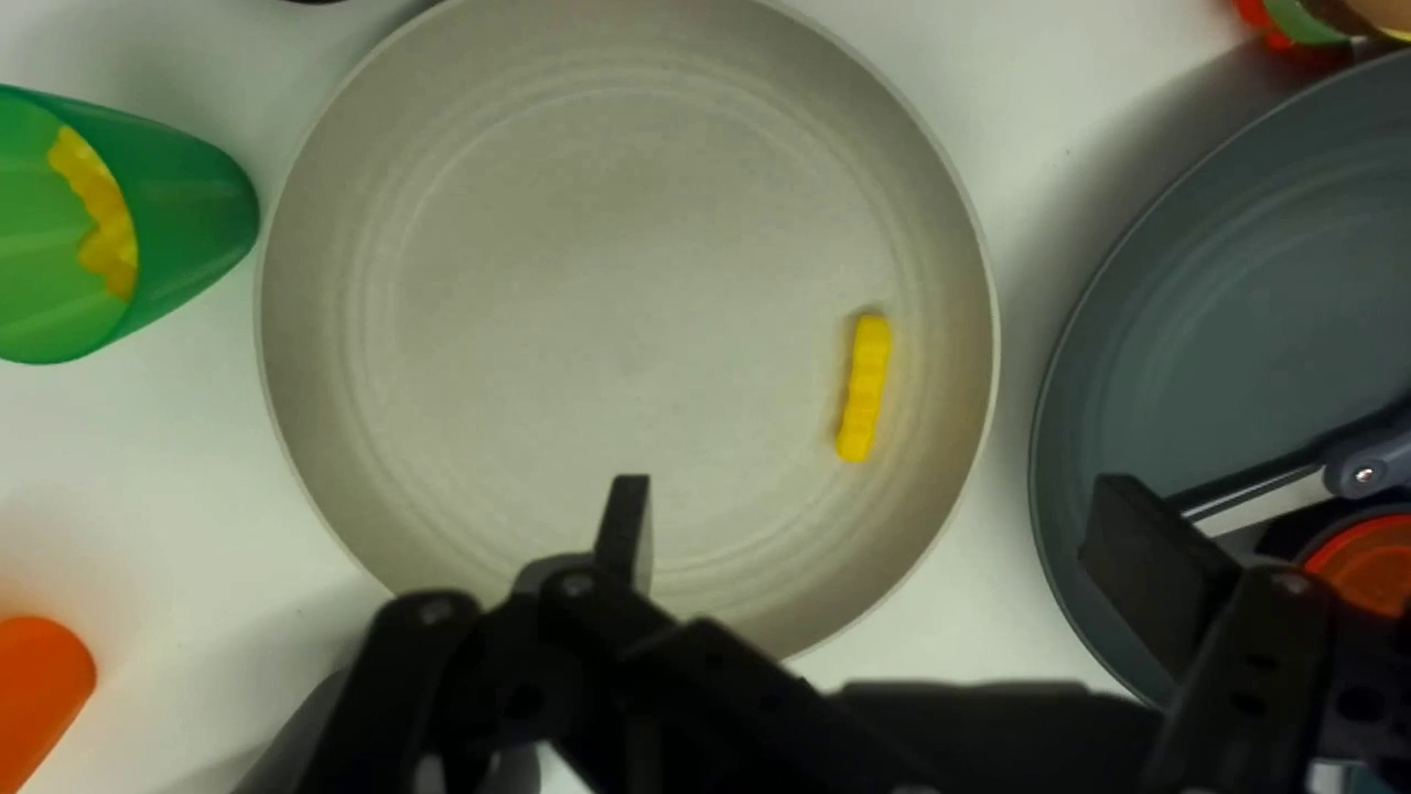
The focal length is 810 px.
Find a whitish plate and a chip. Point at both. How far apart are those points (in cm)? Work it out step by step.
Whitish plate: at (617, 254), depth ≈ 29.1 cm
Chip: at (865, 387), depth ≈ 28.9 cm
Offset across the image ≈ 10.1 cm
Depth offset = 29.1 − 28.9 = 0.2 cm
Distance = √(offset across the image² + depth offset²) = √(10.1² + 0.2²) = 10.1 cm
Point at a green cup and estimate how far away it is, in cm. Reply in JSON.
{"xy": [193, 222], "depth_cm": 25.8}
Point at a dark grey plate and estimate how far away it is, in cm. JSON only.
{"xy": [1235, 277], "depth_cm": 27.6}
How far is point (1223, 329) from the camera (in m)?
0.282
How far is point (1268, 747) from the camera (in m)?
0.077
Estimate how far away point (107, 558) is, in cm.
34.7
